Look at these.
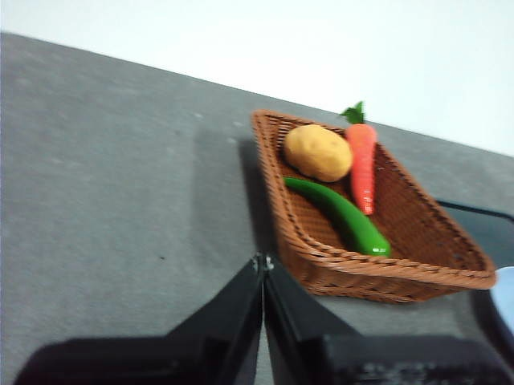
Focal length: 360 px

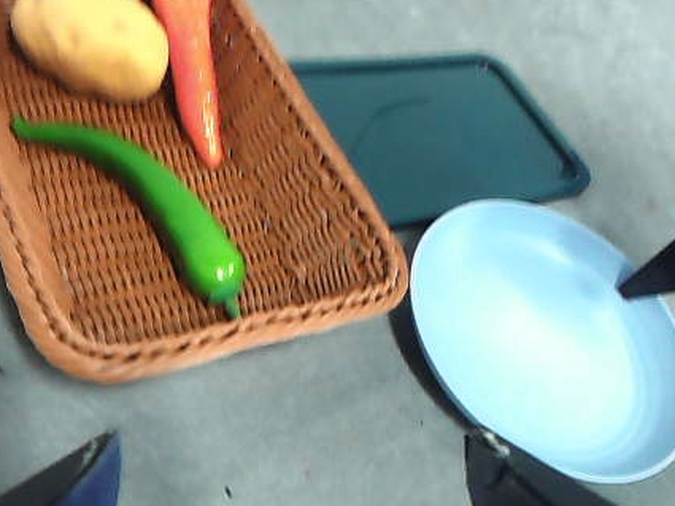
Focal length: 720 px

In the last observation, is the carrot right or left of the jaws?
Left
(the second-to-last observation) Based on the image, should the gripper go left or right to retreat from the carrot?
Left
